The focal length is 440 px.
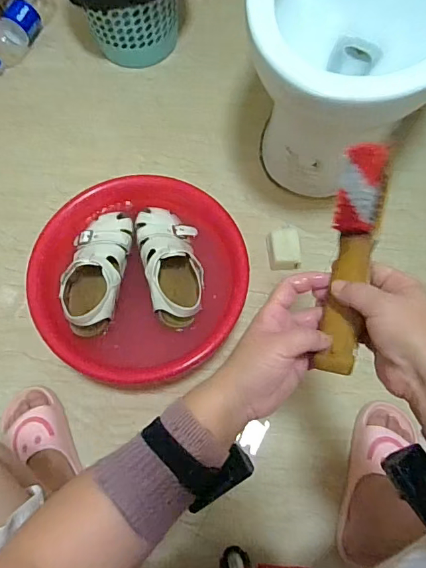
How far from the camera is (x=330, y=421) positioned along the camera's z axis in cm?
77.6

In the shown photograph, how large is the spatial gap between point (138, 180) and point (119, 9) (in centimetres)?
37.6

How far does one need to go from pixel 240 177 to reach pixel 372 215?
0.589 meters

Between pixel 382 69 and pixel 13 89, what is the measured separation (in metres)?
0.810

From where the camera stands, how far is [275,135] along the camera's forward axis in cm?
88.2

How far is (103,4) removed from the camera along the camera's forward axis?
87.9 centimetres

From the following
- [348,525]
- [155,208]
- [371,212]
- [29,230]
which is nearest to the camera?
[371,212]

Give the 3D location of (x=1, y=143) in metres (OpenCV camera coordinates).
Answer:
(-0.471, -0.313, 0.983)

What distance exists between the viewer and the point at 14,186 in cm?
94.4

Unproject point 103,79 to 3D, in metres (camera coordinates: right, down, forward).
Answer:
(-0.262, -0.485, 1.049)

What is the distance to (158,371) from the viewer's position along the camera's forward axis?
76.8 centimetres

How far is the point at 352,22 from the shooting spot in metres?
0.791

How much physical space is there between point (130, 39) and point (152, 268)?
54.9 centimetres

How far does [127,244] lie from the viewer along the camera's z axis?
782 millimetres

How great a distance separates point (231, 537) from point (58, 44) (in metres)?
1.125

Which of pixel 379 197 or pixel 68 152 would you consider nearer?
pixel 379 197

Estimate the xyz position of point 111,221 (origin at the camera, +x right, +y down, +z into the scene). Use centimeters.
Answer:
(-18.4, -11.4, 79.7)

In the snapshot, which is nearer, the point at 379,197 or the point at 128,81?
the point at 379,197

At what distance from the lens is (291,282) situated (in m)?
0.419

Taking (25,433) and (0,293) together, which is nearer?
(25,433)

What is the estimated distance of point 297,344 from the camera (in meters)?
0.370

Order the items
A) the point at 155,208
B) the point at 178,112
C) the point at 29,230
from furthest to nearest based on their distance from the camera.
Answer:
the point at 178,112
the point at 29,230
the point at 155,208

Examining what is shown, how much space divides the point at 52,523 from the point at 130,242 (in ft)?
1.722
